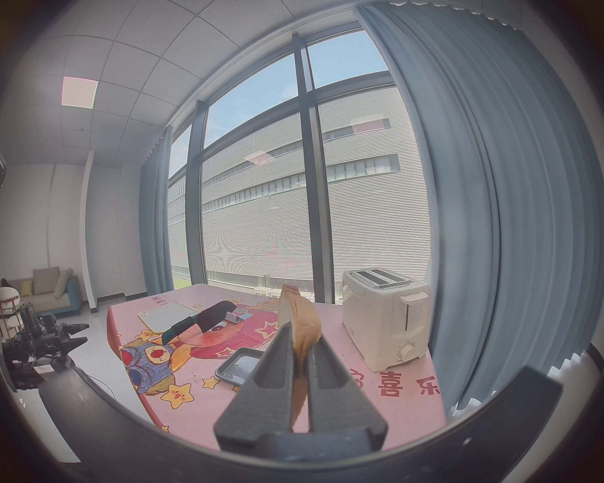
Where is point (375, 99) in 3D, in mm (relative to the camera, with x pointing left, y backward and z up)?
(-386, -635, 739)

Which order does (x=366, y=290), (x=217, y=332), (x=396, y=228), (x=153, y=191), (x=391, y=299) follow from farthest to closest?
(x=153, y=191), (x=396, y=228), (x=217, y=332), (x=366, y=290), (x=391, y=299)

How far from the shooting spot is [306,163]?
2.650 ft

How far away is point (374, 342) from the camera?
234mm

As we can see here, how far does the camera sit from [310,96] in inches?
30.43

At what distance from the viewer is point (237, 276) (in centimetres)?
126.8

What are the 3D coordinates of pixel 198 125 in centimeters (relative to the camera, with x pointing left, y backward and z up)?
(112.7, -136.4, 126.8)

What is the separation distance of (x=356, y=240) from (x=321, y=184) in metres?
0.341

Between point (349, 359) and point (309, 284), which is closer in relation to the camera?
point (349, 359)

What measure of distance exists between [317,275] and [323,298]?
0.429 ft

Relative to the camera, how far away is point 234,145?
3.779 ft

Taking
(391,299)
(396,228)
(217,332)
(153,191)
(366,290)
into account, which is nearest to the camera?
(391,299)

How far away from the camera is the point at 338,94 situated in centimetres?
72.1

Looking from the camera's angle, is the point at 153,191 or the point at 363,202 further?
the point at 153,191

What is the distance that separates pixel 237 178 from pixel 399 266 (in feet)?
4.029

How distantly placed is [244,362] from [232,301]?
0.374 metres

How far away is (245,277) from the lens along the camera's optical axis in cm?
122.3

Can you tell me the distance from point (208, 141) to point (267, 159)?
96.7 cm

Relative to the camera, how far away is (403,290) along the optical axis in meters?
0.229

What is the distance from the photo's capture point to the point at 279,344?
2.71 inches

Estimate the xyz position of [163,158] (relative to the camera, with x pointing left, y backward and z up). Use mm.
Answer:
(1753, -1549, 1060)

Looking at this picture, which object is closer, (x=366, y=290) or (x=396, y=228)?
(x=366, y=290)

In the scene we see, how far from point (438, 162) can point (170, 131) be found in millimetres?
2792
